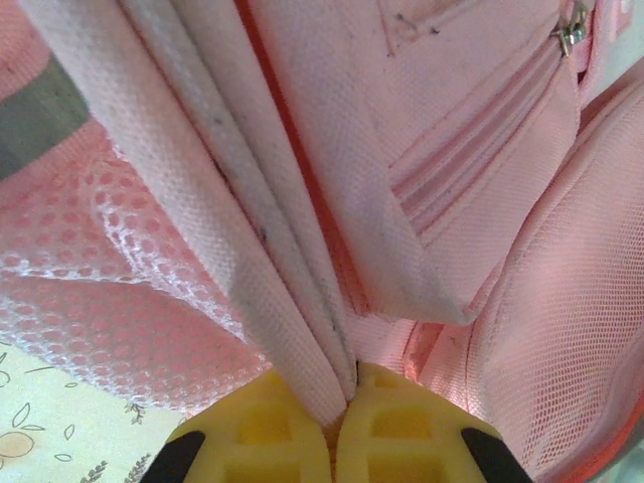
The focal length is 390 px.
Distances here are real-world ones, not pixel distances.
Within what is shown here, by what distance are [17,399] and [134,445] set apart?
0.05m

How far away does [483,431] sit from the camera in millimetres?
62

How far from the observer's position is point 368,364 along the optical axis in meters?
0.09

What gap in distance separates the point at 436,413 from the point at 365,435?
14 millimetres

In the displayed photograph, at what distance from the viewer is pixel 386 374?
3.24 inches

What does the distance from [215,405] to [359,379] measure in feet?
0.10

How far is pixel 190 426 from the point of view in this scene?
65 mm

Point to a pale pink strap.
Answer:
[232, 222]

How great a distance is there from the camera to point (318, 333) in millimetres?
77

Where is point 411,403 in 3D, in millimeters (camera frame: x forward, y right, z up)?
(72, 16, -30)

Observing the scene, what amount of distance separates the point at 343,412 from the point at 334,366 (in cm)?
1.1

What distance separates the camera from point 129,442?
0.580 feet

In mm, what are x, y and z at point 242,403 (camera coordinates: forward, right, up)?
(72, -15, -30)

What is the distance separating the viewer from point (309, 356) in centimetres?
7.4

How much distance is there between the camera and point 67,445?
0.16 m
